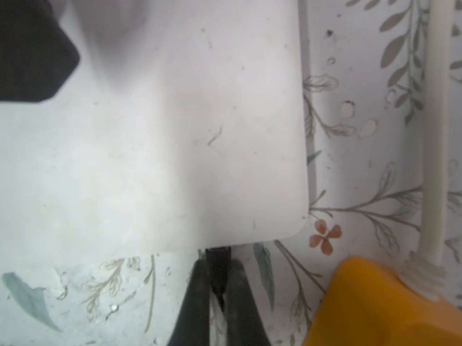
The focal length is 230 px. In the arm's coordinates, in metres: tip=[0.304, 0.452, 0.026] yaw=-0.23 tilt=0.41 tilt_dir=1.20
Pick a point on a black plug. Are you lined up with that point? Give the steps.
Black plug: pixel (218, 252)
Where the gripper would land: (219, 271)
Offset right in the picture: about 0.000 m
Offset up in the picture: about 0.009 m
Picture right, in the arm's axes = (cos(yaw), sin(yaw)) = (cos(-0.23), sin(-0.23)) = (0.974, -0.228)
Picture up, in the arm's axes = (-sin(yaw), cos(yaw)) = (0.228, 0.974)
Move = offset right * picture right + offset up * picture up = 0.000 * (0.974, -0.228) + 0.009 * (0.228, 0.974) = (0.002, 0.009) m
Target = tip + move = (0.304, 0.452) + (0.002, 0.009) = (0.306, 0.461) m
Length of the move = sqrt(0.002^2 + 0.009^2) = 0.009 m
Lined up (within 0.02 m)? 0.009 < 0.02, so yes
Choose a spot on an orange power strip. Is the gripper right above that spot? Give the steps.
Orange power strip: pixel (375, 311)
Where the gripper would land: (219, 271)
Offset right in the picture: about 0.053 m
Offset up in the picture: about -0.002 m
Picture right, in the arm's axes = (cos(yaw), sin(yaw)) = (cos(-0.23), sin(-0.23)) = (0.974, -0.228)
Picture up, in the arm's axes = (-sin(yaw), cos(yaw)) = (0.228, 0.974)
Move = offset right * picture right + offset up * picture up = 0.053 * (0.974, -0.228) + (-0.002) * (0.228, 0.974) = (0.051, -0.014) m
Target = tip + move = (0.304, 0.452) + (0.051, -0.014) = (0.355, 0.438) m
Length of the move = sqrt(0.051^2 + (-0.014)^2) = 0.053 m
Lined up (within 0.02 m)? 0.053 >= 0.02, so no
